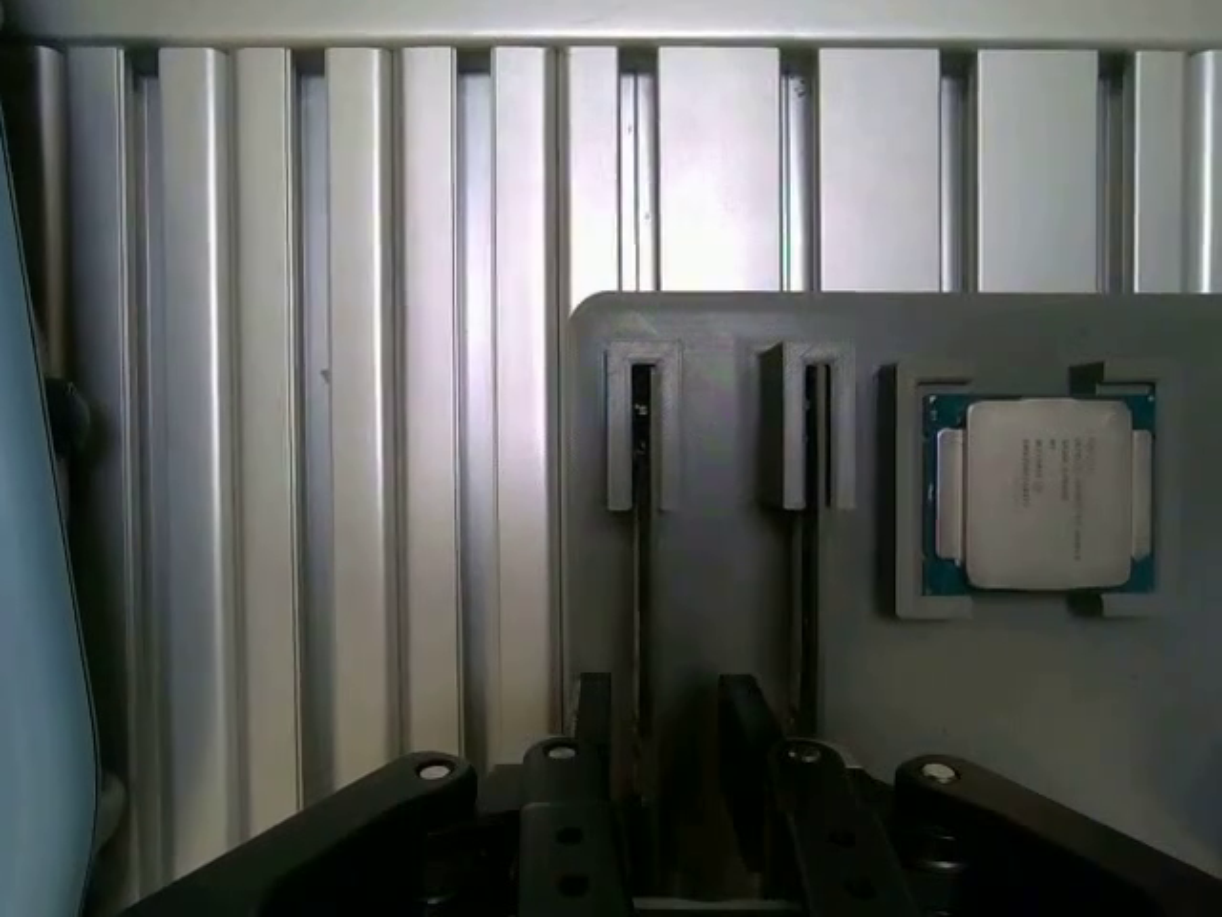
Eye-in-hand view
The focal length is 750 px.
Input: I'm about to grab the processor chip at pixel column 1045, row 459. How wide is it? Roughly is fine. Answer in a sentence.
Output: The physical width of the processor chip at pixel column 1045, row 459 comes out to 4 cm.
